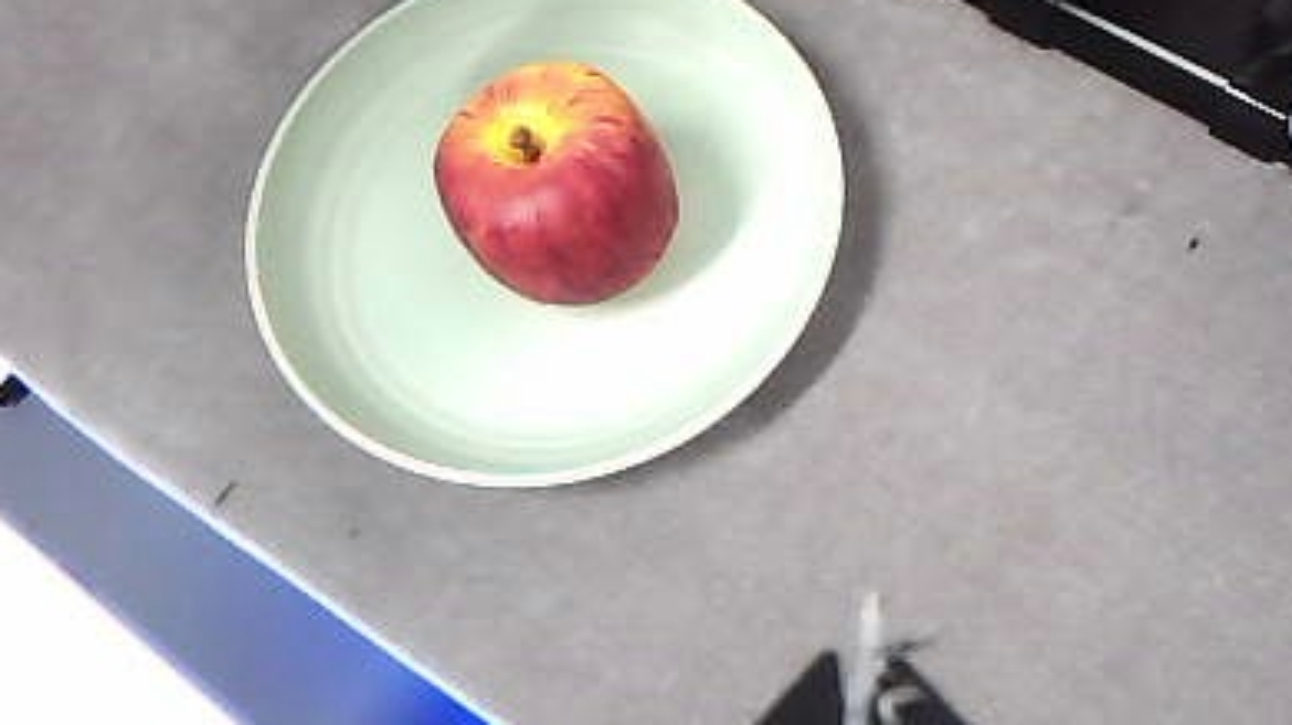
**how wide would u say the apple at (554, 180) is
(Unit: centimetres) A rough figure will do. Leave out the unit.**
7

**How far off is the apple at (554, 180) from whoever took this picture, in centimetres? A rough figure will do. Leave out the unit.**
45

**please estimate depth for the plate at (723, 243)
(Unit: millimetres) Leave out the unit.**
509

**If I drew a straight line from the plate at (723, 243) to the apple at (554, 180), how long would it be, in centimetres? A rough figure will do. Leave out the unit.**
8

